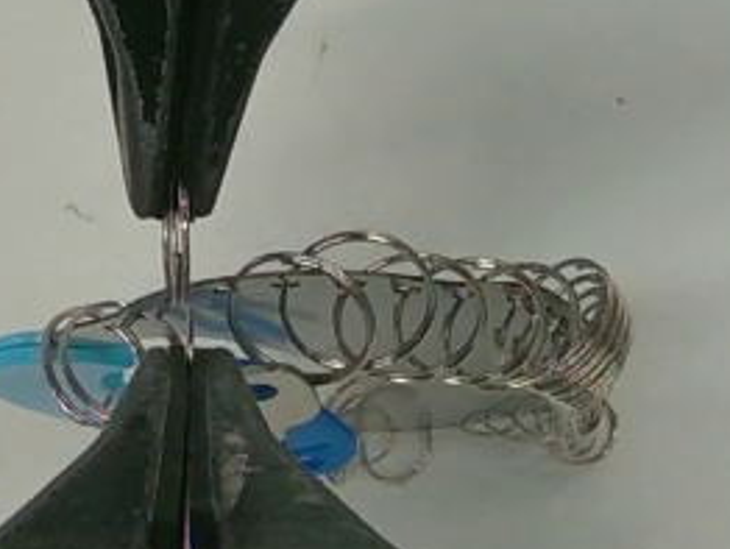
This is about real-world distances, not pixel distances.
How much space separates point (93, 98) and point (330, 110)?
0.363 feet

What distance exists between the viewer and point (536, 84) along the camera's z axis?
343mm

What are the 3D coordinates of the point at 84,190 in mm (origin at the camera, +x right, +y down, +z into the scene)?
(-108, -32, 407)

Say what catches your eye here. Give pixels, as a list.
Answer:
- keyring (455, 330)
- thin ring (176, 227)

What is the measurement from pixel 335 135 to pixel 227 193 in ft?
0.142

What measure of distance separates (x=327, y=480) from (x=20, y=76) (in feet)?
0.778

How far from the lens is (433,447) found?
0.312m

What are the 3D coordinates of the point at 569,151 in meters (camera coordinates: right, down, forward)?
(0.059, -0.036, 0.330)

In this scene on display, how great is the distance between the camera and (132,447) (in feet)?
0.342

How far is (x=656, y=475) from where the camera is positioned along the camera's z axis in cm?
28.6

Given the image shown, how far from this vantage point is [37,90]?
0.442m

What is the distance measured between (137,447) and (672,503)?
205 mm

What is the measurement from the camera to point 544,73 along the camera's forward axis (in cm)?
34.4

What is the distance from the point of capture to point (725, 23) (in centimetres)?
32.6

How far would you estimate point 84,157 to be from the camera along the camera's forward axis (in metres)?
0.414
